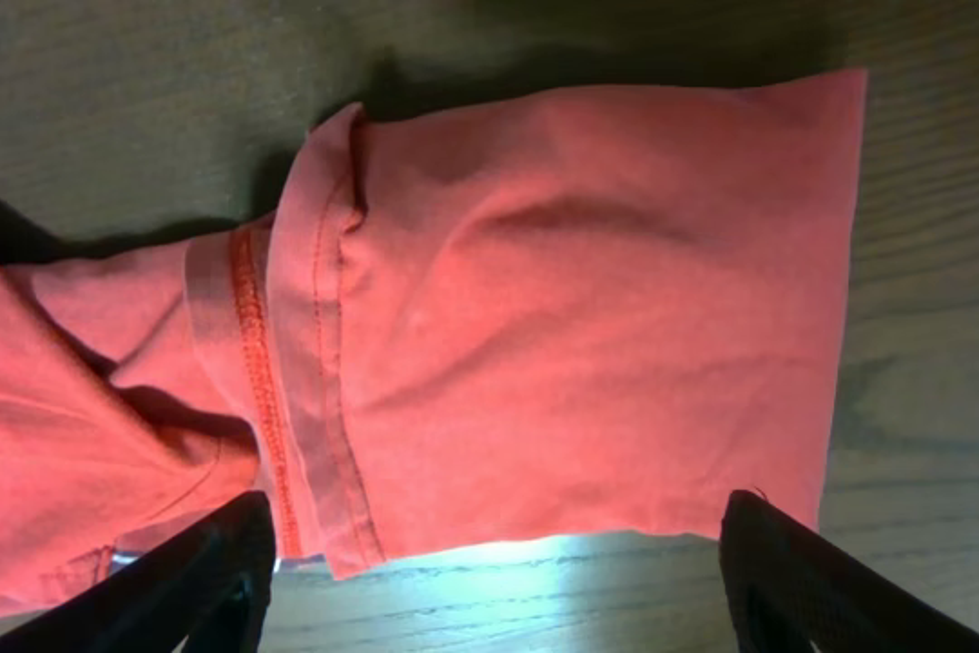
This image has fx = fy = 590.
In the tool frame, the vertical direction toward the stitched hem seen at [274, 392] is down.
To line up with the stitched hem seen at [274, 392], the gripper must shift left.
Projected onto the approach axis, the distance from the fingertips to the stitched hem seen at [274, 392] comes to 0.088 m.
